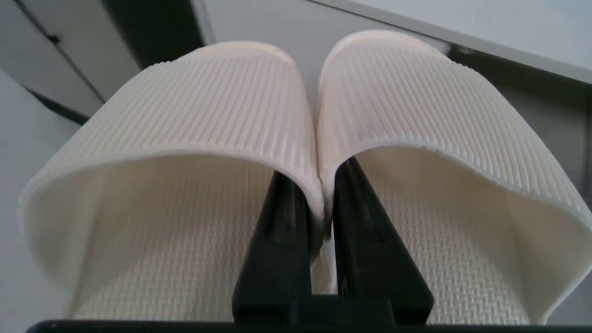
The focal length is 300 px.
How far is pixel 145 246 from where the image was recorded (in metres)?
0.193

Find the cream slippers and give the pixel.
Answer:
(213,110)

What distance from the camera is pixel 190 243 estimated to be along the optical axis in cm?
19.2
